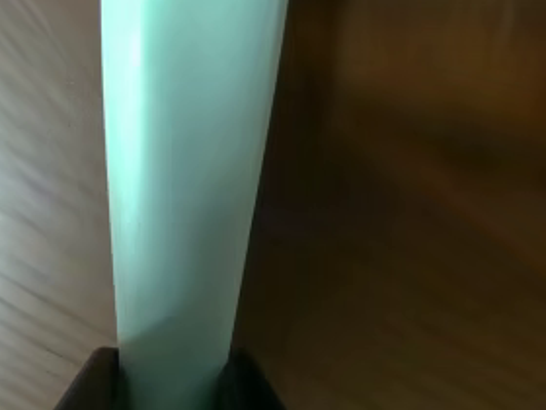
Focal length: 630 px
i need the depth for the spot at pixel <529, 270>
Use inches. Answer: Looks like 4.4 in.
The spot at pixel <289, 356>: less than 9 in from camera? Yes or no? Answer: Yes
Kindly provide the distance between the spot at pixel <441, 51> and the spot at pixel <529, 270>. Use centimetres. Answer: 3.9 cm
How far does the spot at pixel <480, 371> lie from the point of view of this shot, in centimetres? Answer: Estimated at 11.7 cm.
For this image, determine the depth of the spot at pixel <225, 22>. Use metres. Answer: About 0.068 m from the camera.
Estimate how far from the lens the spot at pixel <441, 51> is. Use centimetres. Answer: I'd estimate 9.9 cm.
